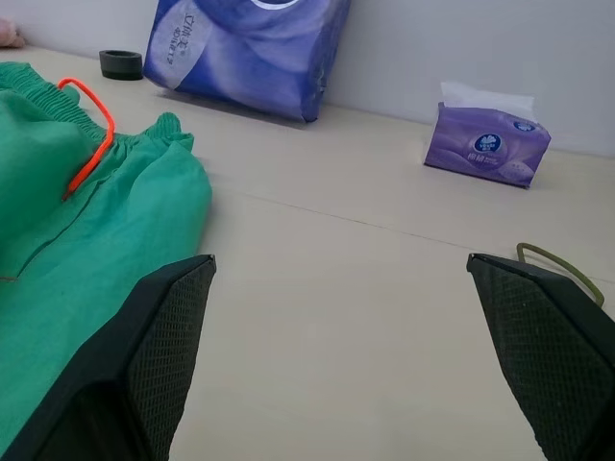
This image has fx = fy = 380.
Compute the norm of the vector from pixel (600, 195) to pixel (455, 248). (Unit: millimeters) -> 268 mm
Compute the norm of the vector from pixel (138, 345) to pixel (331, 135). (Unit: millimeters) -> 442 mm
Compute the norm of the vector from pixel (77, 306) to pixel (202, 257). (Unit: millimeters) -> 103 mm
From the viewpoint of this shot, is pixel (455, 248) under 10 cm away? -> no
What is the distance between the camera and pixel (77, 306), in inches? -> 6.5 in
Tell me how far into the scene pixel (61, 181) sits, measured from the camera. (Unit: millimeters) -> 243 mm
